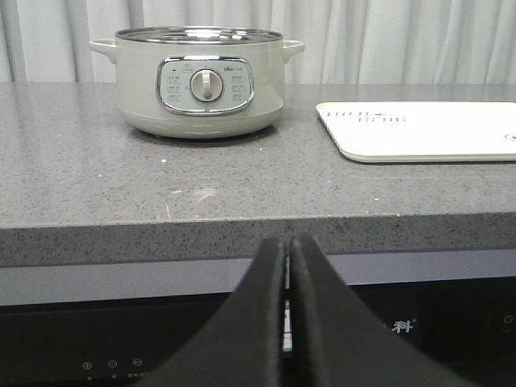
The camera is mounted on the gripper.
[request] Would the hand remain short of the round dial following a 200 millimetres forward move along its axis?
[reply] yep
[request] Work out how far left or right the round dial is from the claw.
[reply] 84 millimetres left
